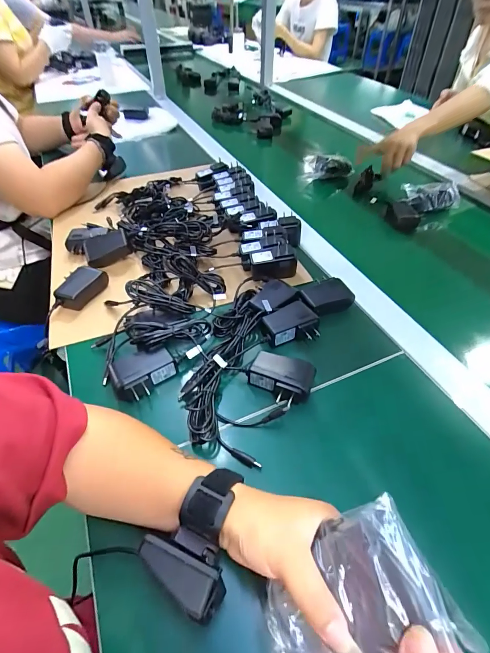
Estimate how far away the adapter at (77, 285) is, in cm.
50.7
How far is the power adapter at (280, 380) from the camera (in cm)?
39.2
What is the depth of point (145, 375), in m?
0.39
